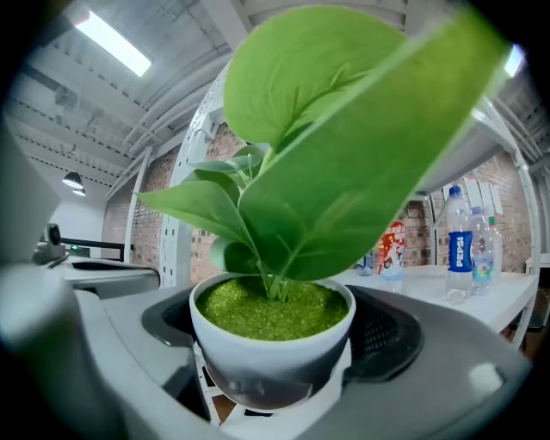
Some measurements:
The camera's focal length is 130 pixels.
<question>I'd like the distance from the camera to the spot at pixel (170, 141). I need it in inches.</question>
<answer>Around 56.6 inches.</answer>
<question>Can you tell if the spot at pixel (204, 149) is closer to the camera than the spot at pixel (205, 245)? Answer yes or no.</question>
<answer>Yes.</answer>
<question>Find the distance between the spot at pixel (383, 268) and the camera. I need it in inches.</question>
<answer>Around 8.5 inches.</answer>
